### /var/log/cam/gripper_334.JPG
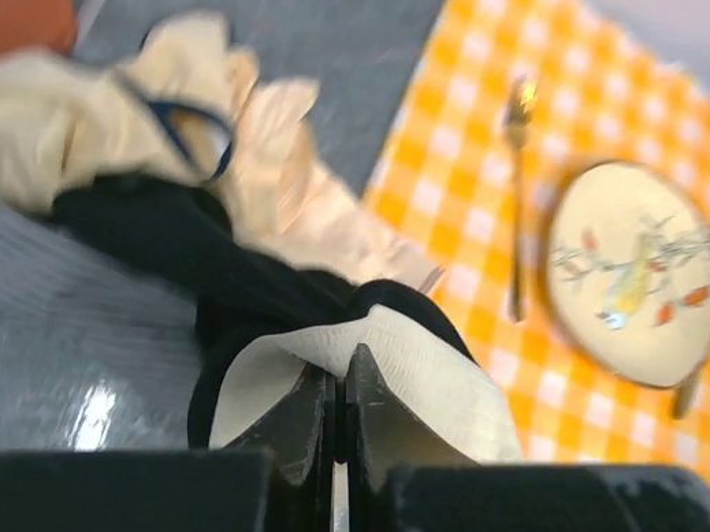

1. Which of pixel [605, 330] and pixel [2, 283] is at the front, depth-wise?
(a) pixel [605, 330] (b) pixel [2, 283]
(b) pixel [2, 283]
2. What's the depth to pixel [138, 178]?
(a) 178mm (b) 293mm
(b) 293mm
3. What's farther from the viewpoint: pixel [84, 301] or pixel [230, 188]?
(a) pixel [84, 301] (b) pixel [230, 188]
(b) pixel [230, 188]
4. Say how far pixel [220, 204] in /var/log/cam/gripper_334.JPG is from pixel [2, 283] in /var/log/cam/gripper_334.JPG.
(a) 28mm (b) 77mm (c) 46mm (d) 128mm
(d) 128mm
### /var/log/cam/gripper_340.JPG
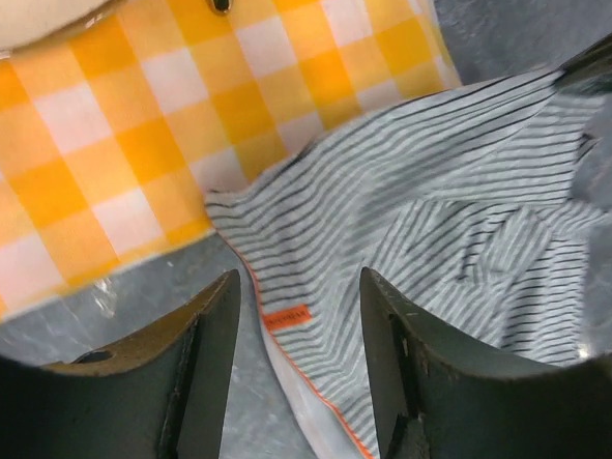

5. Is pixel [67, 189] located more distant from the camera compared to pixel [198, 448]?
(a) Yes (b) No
(a) Yes
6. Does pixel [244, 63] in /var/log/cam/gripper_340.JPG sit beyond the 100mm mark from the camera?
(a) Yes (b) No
(a) Yes
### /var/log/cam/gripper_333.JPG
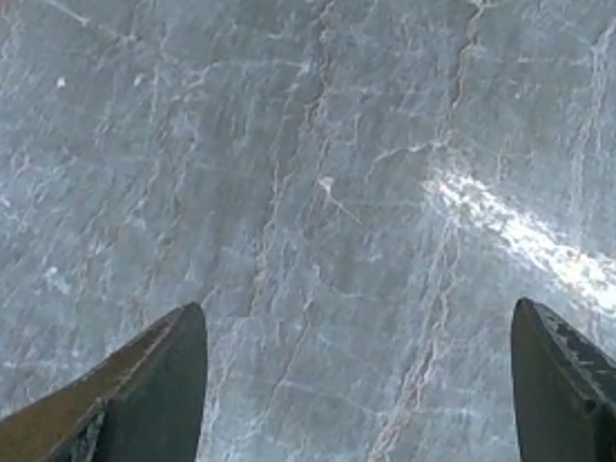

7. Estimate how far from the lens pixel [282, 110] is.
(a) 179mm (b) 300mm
(b) 300mm
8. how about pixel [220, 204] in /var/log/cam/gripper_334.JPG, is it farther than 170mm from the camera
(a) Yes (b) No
(a) Yes
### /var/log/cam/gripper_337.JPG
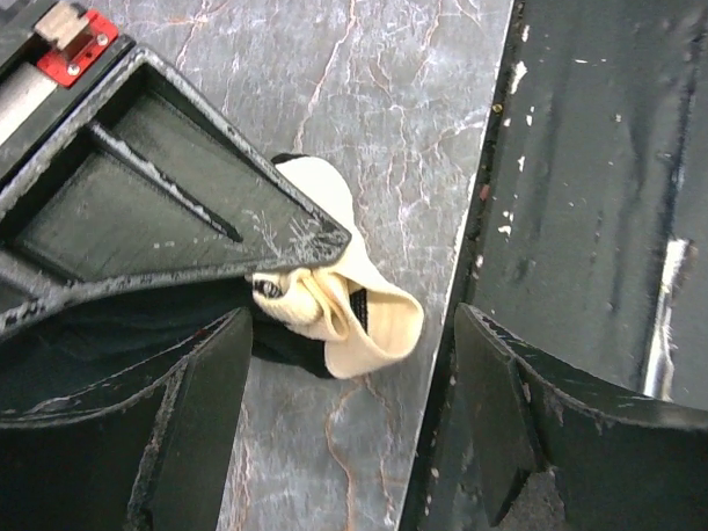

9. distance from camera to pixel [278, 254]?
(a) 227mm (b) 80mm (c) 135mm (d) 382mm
(c) 135mm
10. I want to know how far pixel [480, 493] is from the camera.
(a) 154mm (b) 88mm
(a) 154mm
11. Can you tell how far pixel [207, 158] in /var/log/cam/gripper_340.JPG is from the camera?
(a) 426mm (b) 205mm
(b) 205mm
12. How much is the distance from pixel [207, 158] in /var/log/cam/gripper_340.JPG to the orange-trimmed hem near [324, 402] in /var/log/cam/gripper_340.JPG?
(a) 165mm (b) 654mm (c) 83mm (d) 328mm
(a) 165mm
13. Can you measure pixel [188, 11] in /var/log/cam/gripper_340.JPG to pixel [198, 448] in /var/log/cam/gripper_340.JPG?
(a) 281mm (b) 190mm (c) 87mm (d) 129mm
(b) 190mm
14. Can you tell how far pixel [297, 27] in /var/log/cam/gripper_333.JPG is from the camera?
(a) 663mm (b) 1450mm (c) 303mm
(c) 303mm
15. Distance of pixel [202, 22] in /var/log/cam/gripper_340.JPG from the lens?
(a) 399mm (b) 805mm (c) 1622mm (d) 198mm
(d) 198mm
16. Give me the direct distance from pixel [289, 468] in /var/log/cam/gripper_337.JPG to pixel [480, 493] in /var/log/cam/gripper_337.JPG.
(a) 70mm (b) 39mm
(a) 70mm
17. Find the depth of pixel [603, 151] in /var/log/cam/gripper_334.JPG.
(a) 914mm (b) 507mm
(b) 507mm
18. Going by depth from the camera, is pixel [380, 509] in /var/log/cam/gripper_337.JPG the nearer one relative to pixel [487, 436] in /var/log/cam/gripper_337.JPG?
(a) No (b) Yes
(a) No
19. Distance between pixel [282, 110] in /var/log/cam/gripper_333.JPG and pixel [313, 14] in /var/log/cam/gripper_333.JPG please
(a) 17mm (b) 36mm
(b) 36mm
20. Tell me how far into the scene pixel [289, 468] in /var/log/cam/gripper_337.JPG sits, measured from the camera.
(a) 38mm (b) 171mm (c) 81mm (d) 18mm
(b) 171mm
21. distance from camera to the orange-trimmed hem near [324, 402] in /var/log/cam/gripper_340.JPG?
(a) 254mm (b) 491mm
(a) 254mm
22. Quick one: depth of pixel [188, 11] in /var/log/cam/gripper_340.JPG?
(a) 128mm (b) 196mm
(b) 196mm
